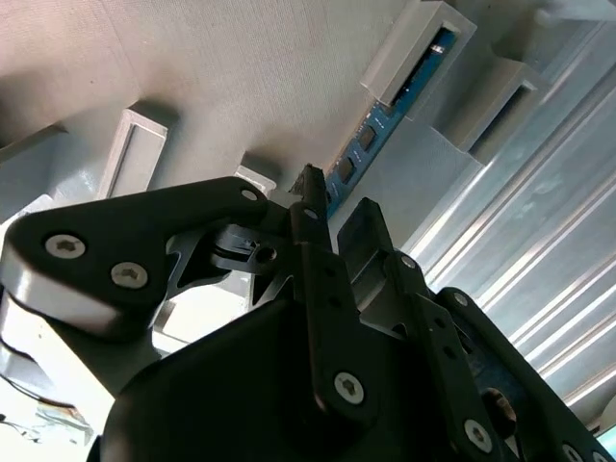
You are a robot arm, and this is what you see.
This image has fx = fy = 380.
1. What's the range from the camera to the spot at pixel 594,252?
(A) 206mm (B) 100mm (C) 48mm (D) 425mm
A
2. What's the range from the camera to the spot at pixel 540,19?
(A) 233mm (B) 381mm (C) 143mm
C
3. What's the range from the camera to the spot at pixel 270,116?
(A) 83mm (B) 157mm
B
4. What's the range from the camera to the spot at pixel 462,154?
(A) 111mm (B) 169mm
B
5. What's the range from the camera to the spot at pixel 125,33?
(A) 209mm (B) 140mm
B
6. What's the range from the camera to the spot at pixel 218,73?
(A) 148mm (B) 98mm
A
